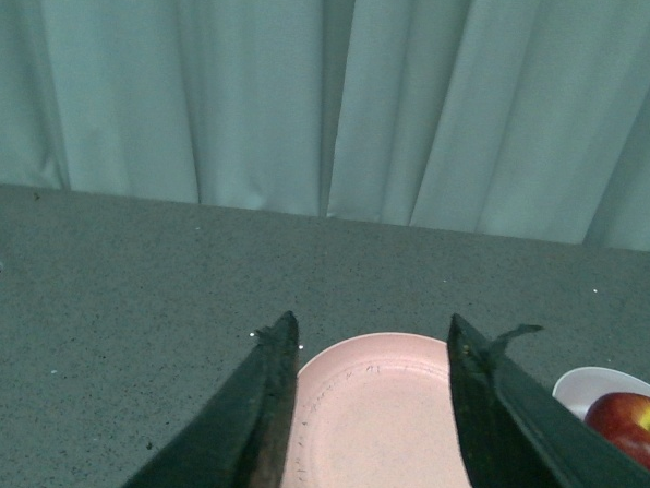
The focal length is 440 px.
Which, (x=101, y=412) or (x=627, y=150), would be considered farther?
(x=627, y=150)

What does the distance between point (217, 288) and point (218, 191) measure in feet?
0.675

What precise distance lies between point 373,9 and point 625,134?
36.9cm

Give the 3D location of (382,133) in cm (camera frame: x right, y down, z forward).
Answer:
(7.6, -14.7, 57.9)

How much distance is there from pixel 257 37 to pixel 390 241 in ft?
1.051

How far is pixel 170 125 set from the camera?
606 millimetres

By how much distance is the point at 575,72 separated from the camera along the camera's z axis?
524mm

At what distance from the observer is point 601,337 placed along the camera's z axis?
0.495m

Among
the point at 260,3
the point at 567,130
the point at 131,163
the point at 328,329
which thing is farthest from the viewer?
the point at 131,163

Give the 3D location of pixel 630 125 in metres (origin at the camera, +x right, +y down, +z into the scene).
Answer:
(0.397, -0.154, 0.556)

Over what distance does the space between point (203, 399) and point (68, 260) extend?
28.5 cm

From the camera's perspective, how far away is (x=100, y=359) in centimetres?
41.8

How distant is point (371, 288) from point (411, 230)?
0.159m

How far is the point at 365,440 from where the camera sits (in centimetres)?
36.1

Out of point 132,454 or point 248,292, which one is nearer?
point 132,454

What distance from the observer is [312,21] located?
515 mm

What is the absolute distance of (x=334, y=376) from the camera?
1.323 ft

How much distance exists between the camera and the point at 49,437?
35.2 cm

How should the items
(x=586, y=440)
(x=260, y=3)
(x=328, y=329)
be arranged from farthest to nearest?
(x=260, y=3), (x=328, y=329), (x=586, y=440)

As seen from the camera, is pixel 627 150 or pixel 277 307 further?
pixel 627 150

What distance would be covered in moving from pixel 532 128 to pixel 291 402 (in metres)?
0.585

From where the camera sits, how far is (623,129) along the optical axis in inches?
21.98

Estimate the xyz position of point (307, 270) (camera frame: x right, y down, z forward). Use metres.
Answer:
(-0.023, 0.033, 0.557)
